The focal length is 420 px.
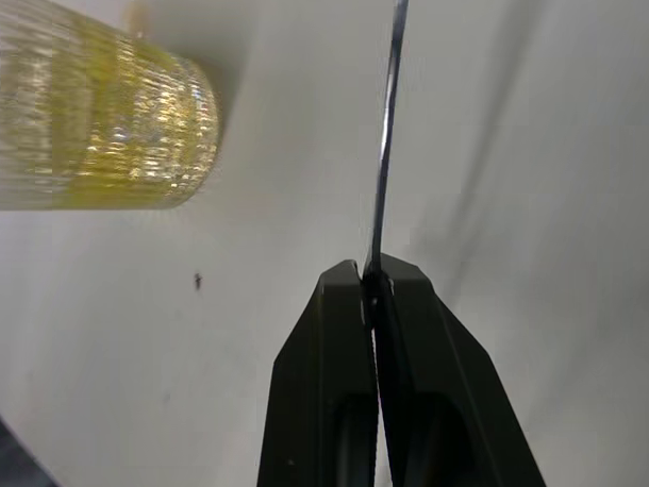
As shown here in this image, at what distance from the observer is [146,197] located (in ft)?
0.527

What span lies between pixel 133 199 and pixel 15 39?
0.201ft

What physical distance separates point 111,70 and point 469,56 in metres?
0.114

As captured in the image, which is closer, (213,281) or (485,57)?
(485,57)

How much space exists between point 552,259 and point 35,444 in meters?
0.288

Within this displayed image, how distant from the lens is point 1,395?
0.832 ft

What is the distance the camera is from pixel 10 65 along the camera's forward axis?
0.114m

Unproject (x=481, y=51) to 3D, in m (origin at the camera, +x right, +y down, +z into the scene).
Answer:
(0.044, -0.053, 0.115)

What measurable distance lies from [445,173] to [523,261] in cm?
3.4

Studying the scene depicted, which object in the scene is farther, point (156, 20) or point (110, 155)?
point (156, 20)

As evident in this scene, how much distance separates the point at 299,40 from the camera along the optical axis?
142 mm

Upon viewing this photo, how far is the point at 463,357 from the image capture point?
0.066 m

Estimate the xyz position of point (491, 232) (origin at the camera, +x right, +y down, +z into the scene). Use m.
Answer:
(0.048, -0.003, 0.121)

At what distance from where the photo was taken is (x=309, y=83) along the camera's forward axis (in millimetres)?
141

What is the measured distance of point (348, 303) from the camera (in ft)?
0.244

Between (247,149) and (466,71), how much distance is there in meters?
0.084

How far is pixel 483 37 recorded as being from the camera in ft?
0.376

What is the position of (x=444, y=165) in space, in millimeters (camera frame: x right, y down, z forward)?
(35, -23, 123)

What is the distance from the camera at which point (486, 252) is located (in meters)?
0.122

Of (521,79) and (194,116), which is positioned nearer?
(521,79)

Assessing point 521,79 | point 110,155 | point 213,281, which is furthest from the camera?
point 213,281

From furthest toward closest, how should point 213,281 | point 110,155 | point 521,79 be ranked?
1. point 213,281
2. point 110,155
3. point 521,79

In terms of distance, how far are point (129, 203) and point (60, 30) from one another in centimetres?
6.1
